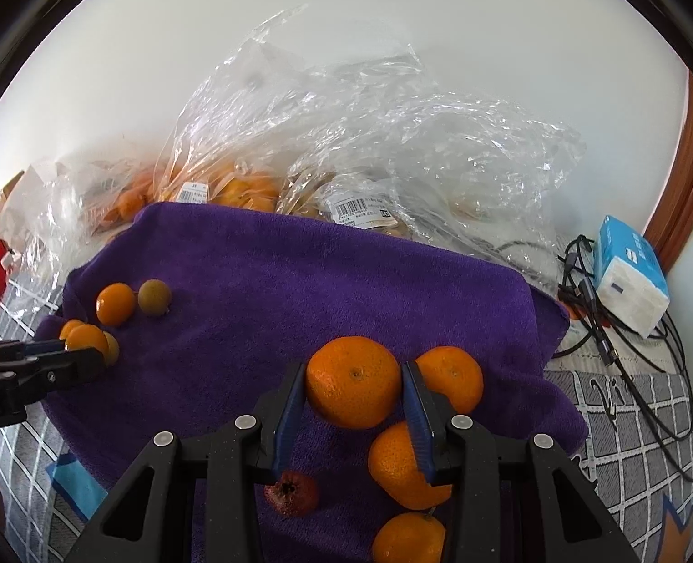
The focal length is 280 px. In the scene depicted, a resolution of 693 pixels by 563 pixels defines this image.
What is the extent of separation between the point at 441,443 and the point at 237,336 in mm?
136

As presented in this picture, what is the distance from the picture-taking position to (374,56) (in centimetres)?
21.7

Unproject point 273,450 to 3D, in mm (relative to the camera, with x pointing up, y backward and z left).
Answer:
(-46, -65, 20)

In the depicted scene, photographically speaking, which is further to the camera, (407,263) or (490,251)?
(490,251)

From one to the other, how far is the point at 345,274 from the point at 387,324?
0.047 meters

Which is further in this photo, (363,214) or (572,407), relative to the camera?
(363,214)

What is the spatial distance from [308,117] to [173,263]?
0.616 ft

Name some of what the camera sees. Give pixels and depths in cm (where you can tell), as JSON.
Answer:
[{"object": "larger mandarin", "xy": [354, 382], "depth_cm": 9.9}, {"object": "blue-and-white tissue pack", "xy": [630, 279]}, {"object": "purple towel", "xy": [303, 279], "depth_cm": 19.8}, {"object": "small red fruit", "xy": [294, 493], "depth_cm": 8.8}]

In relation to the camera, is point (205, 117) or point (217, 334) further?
point (205, 117)

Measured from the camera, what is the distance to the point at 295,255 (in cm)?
20.4

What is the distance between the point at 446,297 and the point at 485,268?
0.033m

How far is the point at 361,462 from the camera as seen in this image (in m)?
0.113

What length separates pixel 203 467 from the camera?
6.0 cm

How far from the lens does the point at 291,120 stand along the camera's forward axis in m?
0.248

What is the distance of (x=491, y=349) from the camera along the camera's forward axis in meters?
0.150

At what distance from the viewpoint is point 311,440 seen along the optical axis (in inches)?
4.75

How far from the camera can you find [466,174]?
0.743 ft

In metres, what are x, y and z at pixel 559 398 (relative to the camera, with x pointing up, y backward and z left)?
(-0.052, -0.093, -0.098)
